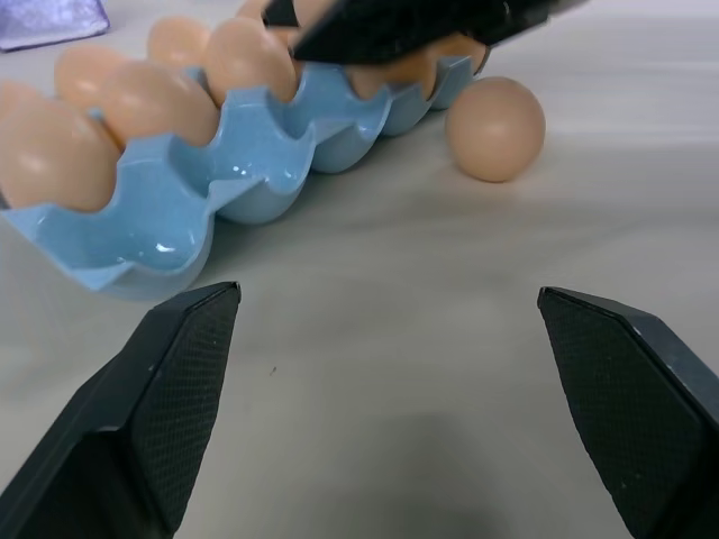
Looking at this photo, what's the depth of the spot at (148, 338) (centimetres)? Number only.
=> 6.9
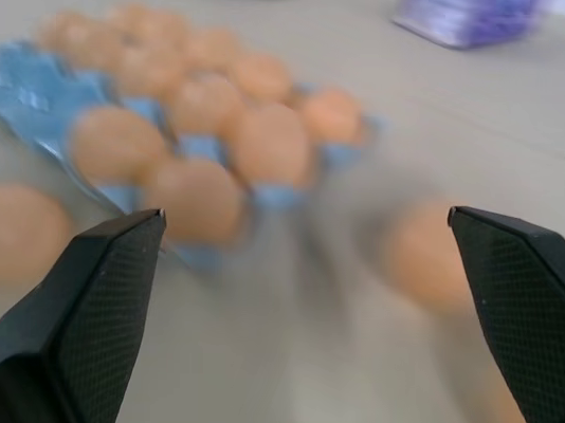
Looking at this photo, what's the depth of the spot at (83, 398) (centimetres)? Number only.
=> 6.2
